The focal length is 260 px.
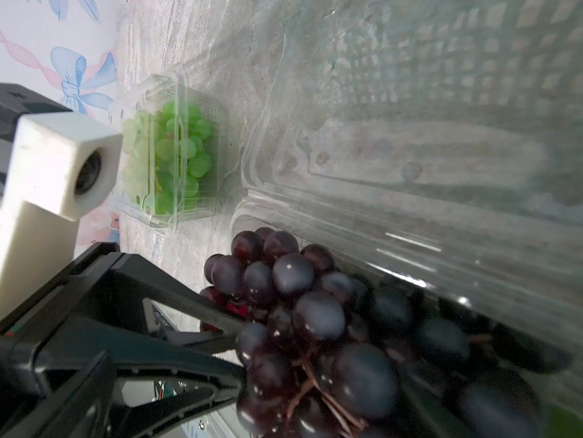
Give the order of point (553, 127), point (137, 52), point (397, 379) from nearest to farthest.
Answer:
point (397, 379), point (553, 127), point (137, 52)

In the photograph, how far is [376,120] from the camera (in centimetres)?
17.2

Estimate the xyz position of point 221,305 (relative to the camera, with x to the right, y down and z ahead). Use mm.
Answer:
(-40, 45, 143)

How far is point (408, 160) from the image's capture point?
162 mm

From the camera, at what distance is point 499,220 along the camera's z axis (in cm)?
14.0

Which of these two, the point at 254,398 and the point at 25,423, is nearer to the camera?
the point at 25,423

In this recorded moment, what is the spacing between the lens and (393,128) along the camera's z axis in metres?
0.166

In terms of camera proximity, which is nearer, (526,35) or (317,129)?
(526,35)

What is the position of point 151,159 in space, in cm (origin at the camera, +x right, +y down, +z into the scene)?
(-14.2, -5.6, 24.6)

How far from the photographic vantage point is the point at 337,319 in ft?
0.367

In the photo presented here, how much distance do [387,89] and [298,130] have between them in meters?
0.067

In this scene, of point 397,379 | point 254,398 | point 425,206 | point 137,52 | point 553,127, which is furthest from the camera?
point 137,52

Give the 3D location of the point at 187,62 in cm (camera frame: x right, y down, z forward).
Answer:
(-13.3, -18.7, 31.6)

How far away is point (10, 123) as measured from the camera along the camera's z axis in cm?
8.4

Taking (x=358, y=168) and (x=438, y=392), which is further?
(x=358, y=168)

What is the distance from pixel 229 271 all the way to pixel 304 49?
163mm

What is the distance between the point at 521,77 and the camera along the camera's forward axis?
132 mm

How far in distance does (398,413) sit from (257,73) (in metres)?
0.239

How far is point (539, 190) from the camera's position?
132 millimetres

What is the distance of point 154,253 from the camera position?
42.9 centimetres

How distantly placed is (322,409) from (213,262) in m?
0.094

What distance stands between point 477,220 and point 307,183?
10.3cm

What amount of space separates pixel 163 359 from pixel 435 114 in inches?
6.91
